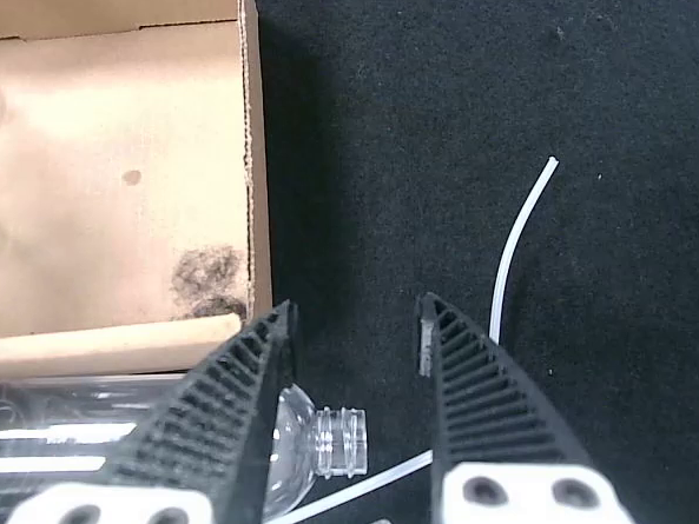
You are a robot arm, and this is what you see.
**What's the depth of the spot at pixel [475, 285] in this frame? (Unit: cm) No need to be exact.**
Roughly 19 cm

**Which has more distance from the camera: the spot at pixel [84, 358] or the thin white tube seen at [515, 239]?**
The thin white tube seen at [515, 239]

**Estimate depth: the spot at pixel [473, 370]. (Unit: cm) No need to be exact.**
Roughly 11 cm

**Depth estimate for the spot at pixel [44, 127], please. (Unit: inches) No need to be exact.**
Roughly 8 in

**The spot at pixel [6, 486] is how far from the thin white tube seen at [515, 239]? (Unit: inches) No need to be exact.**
Roughly 7 in

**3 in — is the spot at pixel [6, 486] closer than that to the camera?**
Nope

